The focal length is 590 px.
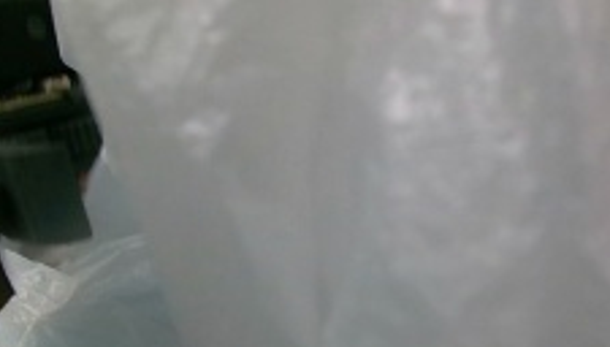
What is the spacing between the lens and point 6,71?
0.23 meters

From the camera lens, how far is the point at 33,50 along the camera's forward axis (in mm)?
235

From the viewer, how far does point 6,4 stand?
22.8 cm

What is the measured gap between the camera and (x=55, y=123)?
0.747ft

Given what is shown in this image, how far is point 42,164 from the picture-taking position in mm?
138
